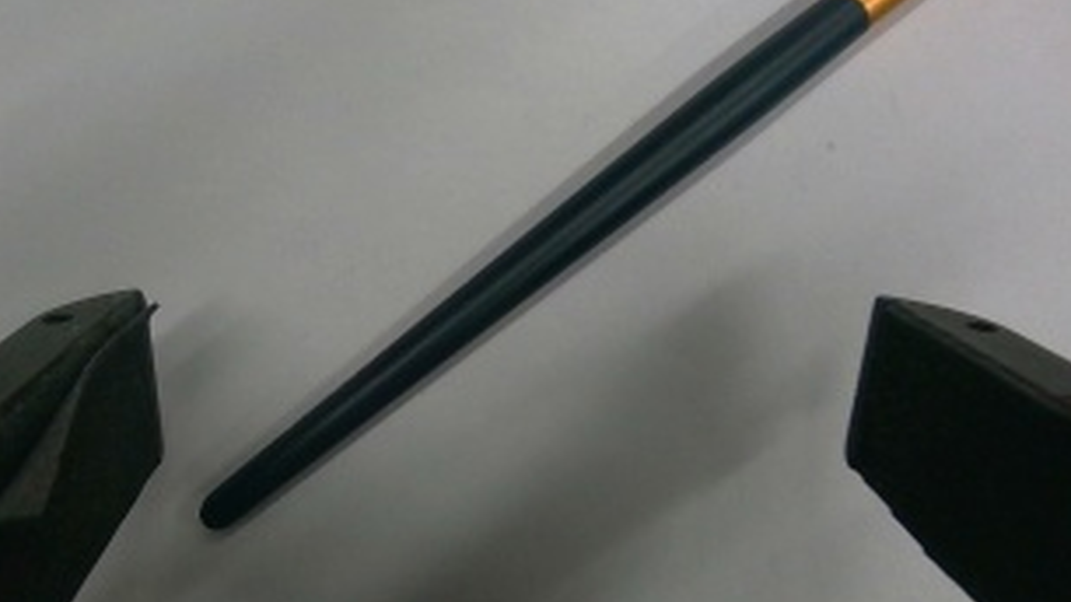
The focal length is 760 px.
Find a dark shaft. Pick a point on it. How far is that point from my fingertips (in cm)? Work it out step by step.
Where the fingertips would meet: pixel (495, 338), depth ≈ 11.4 cm
Dark shaft: pixel (782, 64), depth ≈ 10.2 cm
Forward = object depth - fingertip depth = 10.2 - 11.4 = -1.2 cm
Right of the fingertips ≈ 3.8 cm
Down from the fingertips ≈ -3.7 cm
Distance = √(forward² + right² + down²) = √((-1.2)² + 3.8² + (-3.7)²) = 5.4 cm
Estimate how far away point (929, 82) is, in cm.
10.9
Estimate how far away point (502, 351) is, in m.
0.106
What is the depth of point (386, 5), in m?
0.103
